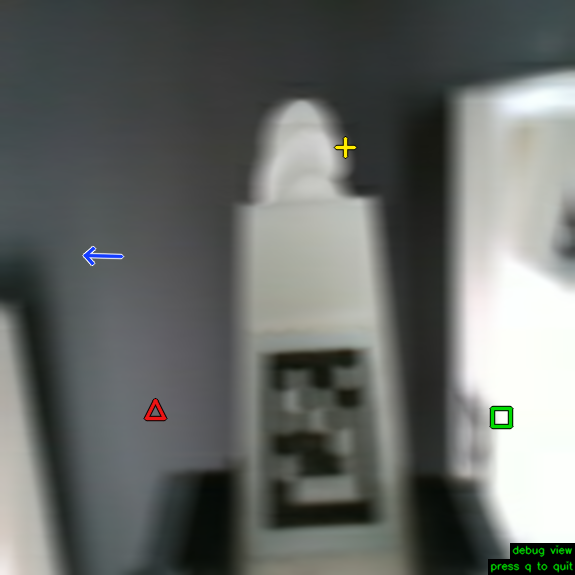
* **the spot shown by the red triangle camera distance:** 18 centimetres
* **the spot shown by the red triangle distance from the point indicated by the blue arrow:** 5 centimetres
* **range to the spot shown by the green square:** 15 centimetres
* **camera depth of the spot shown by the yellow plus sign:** 17 centimetres
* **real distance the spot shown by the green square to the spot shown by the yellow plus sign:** 8 centimetres
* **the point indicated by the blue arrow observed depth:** 17 centimetres
